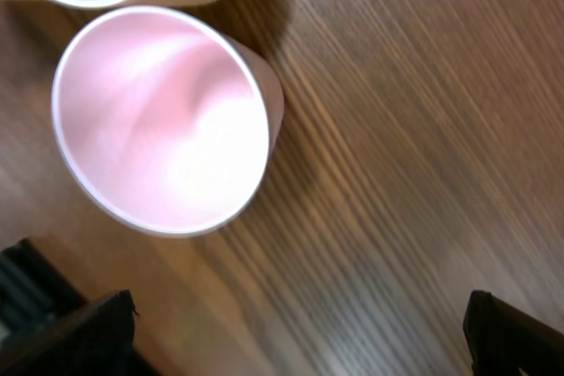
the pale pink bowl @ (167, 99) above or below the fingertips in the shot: Above.
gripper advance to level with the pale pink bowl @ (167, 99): 11.0 cm.
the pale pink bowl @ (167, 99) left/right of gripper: Left.
